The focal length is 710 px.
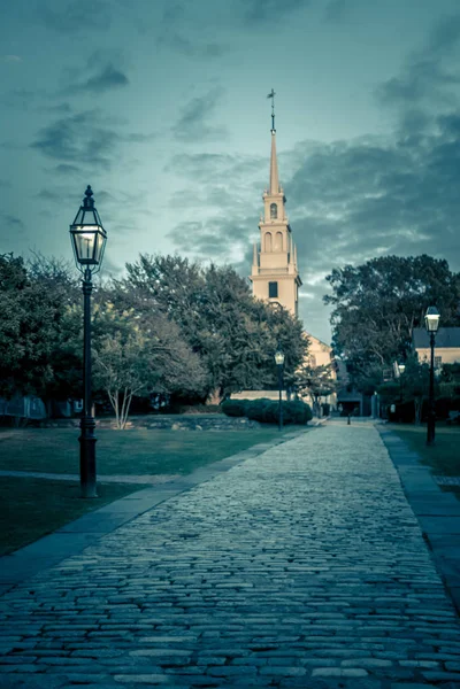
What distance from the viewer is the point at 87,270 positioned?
37.6ft

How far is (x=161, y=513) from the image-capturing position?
365 inches

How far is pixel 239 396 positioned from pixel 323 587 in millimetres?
47837

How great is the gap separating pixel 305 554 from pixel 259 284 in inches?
2674

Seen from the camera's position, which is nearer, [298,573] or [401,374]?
[298,573]

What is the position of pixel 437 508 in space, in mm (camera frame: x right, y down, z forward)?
(2761, 2180, 9383)

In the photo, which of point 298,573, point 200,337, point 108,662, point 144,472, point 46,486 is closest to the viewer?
point 108,662

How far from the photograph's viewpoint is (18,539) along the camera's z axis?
7410 millimetres

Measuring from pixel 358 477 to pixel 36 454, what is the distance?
29.1 ft

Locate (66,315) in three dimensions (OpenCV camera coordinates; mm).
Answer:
(-8066, -1443, 34719)

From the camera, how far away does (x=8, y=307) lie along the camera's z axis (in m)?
23.5

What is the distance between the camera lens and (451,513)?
891cm

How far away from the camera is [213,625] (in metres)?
4.64

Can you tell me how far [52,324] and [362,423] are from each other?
30515mm

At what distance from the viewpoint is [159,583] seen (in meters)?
5.70

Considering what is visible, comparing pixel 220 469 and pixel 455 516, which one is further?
pixel 220 469

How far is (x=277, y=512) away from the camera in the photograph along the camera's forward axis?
9.27m

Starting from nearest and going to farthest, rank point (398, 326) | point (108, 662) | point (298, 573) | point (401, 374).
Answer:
point (108, 662) → point (298, 573) → point (401, 374) → point (398, 326)

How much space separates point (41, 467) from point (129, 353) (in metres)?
19.0

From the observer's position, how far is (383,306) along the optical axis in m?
71.1

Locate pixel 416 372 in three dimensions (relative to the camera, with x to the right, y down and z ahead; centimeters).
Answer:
(1101, 166, 4156)

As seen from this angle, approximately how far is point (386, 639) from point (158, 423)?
3473cm

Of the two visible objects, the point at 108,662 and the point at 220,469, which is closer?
the point at 108,662
